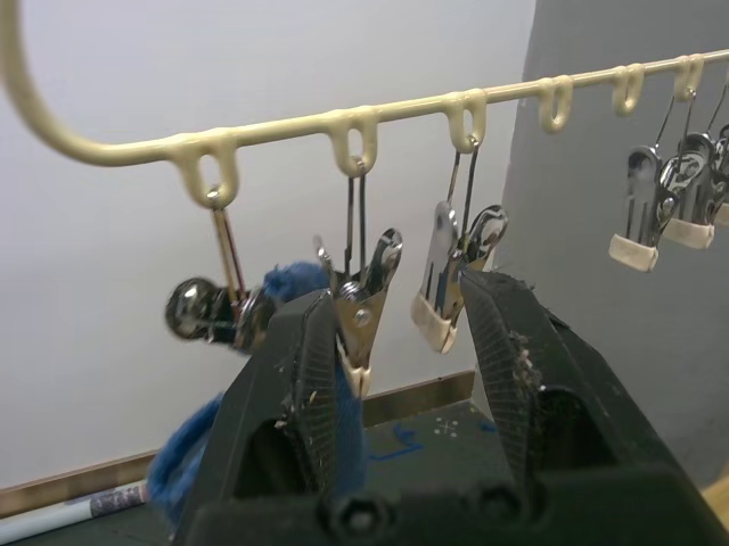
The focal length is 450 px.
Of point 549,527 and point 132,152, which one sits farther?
point 132,152

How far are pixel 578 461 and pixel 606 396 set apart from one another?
0.011m

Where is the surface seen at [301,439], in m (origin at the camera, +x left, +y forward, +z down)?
(0.010, 0.067, 0.025)

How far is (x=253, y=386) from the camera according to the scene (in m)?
0.072

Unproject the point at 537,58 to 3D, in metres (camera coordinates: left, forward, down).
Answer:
(-0.299, 0.774, -0.373)

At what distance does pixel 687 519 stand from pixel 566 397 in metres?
0.020

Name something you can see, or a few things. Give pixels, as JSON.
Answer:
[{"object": "clips", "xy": [365, 298]}]

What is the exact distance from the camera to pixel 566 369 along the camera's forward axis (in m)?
0.068

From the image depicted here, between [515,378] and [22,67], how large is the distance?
0.150 metres

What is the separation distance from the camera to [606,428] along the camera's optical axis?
0.204 ft

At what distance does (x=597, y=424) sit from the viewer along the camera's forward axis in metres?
0.063

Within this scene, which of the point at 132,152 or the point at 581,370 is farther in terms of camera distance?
the point at 132,152

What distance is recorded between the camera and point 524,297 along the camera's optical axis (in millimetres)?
84

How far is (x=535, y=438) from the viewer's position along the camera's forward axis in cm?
6.8

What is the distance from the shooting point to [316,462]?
7.2 centimetres

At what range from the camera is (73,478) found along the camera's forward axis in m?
0.881
